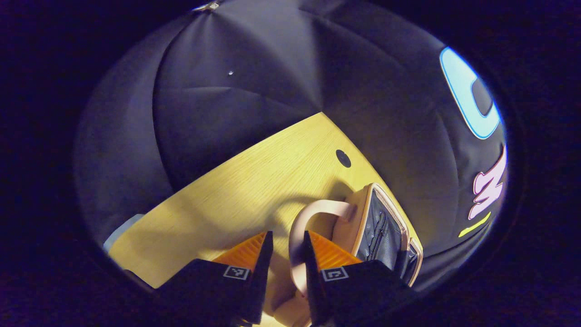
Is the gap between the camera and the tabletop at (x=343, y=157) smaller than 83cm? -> Yes.
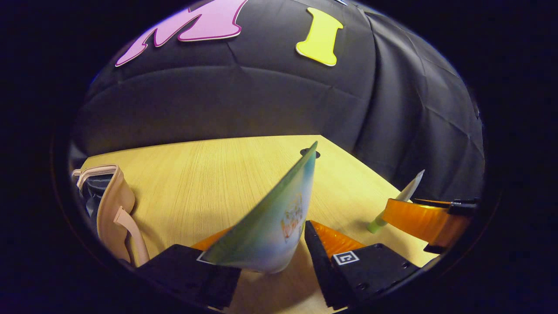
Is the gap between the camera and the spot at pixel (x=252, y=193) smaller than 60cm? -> Yes.
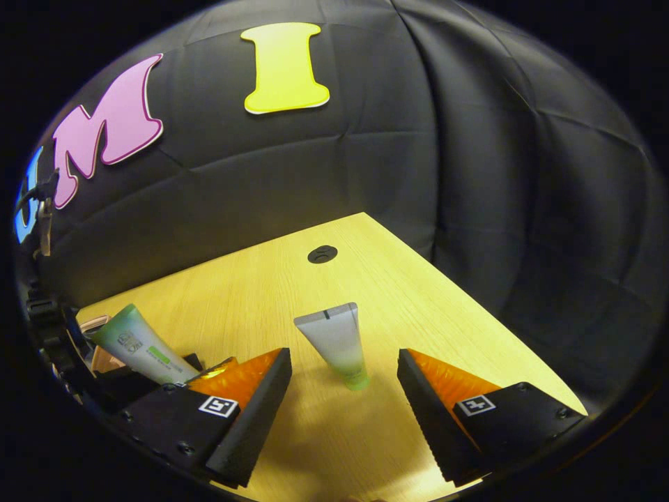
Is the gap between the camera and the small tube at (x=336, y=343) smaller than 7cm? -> No.
